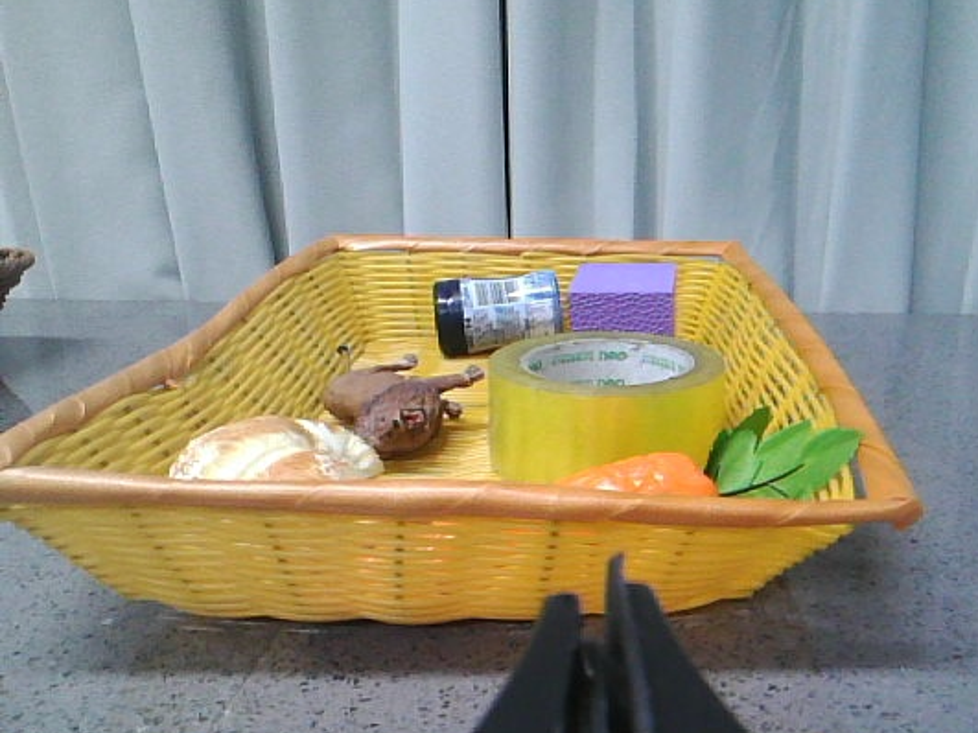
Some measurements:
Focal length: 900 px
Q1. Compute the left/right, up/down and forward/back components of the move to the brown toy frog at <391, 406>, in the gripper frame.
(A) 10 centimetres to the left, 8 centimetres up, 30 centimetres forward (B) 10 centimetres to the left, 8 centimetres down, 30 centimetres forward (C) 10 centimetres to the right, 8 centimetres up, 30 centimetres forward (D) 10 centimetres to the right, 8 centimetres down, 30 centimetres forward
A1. (B)

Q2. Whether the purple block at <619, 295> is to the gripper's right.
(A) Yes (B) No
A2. (A)

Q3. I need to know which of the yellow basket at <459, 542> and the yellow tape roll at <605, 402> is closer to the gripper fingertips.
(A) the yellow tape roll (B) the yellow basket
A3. (B)

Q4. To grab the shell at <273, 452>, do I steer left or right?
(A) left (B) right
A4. (A)

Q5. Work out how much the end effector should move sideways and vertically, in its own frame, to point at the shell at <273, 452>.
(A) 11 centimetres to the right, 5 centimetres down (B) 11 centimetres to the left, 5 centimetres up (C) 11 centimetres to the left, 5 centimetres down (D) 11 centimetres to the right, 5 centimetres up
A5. (C)

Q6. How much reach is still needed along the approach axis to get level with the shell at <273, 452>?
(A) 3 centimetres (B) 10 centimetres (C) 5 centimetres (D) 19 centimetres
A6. (D)

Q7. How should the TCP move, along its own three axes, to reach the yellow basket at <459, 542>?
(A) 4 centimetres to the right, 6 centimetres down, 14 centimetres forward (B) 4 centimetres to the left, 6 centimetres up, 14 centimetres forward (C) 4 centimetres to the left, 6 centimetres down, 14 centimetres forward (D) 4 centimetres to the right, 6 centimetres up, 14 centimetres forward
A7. (C)

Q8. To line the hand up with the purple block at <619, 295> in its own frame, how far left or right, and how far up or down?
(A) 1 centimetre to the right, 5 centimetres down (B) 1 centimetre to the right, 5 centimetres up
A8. (A)

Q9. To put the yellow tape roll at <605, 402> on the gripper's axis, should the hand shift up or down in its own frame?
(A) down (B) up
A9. (A)

